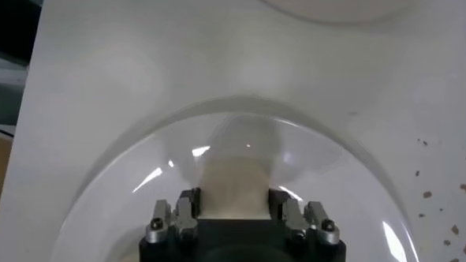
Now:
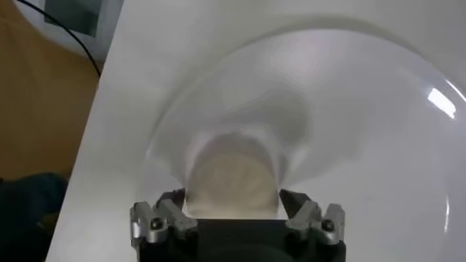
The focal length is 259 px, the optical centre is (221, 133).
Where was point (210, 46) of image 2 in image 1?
[106, 147]
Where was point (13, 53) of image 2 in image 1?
out of view
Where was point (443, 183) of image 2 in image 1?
[356, 232]
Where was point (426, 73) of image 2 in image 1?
[304, 135]
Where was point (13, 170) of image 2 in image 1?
out of view
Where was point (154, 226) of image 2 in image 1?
on the gripper
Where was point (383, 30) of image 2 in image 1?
[263, 100]
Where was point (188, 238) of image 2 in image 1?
on the gripper
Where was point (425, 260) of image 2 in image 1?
out of view
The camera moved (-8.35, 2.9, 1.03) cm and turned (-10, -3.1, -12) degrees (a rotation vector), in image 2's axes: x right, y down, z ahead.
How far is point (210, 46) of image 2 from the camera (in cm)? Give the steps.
In image 1: (106, 147)
Lens distortion: small
Corrected for the turn = (106, 147) rotated by (10, 3.1, 12) degrees = (125, 79)
Parallax in x = 125 − 210 = -85 px
Pixels from centre = 125 − 221 = -96 px
Depth = (focal length × move right − pixels from centre × move ahead) / parallax = (259 × (-8.35) − (-96) × 1.03) / (-85) = (-2162.65 − (-98.88)) / (-85) = -2063.77 / (-85) = 24.3 cm
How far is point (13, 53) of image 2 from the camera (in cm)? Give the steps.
In image 1: out of view, so can't triangulate
Estimated depth ≈ 100.1 cm
